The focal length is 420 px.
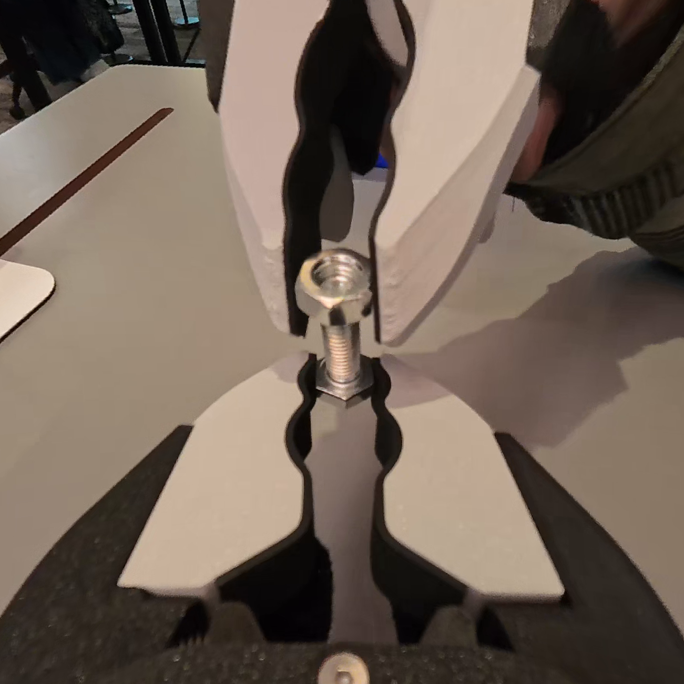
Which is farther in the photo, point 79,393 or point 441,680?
point 79,393

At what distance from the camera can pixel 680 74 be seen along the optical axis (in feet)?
0.509

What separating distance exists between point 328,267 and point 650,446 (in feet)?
0.777

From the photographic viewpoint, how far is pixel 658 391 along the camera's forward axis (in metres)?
0.259

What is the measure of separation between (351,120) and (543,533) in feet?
0.382

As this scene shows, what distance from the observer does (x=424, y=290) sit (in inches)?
3.49

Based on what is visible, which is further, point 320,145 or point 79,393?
point 79,393

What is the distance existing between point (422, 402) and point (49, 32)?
10.386ft

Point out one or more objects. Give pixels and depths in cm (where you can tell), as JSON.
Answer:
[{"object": "grey table", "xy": [608, 513]}, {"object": "silver nut", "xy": [333, 289], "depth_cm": 9.3}, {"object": "silver bolt", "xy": [337, 356], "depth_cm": 11.2}]

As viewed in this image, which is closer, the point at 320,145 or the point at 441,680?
the point at 441,680

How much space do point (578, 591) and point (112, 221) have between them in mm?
457

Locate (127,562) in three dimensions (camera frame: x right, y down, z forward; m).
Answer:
(-0.033, 0.035, 0.062)

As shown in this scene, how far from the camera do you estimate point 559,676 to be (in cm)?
4.5

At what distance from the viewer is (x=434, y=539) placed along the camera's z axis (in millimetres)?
67

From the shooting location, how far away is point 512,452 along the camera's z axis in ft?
0.284

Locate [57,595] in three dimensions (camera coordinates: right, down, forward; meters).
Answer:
(-0.041, 0.037, 0.058)

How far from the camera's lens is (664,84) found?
6.18 inches

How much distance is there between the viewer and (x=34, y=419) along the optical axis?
26.0cm
